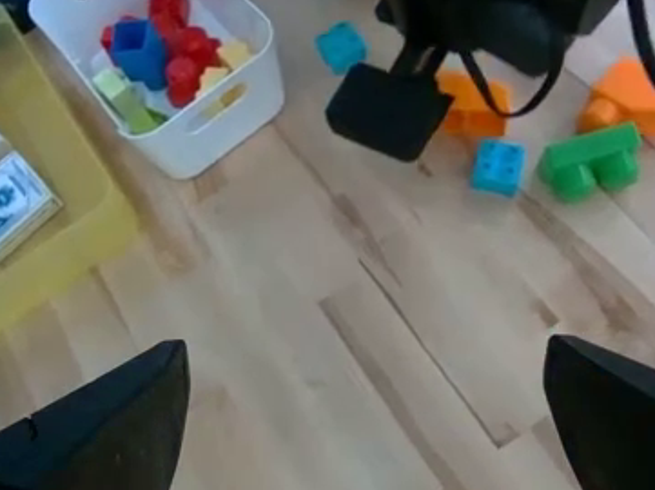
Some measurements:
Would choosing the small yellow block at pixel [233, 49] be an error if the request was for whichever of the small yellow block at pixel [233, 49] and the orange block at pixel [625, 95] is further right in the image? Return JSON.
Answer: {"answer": "yes"}
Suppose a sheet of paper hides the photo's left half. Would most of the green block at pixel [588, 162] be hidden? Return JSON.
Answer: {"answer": "no"}
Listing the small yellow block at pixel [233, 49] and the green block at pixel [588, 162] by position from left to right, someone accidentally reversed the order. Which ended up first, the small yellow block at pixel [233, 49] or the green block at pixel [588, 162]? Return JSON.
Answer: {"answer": "the green block"}
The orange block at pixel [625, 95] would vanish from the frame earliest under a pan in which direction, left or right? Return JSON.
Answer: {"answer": "left"}
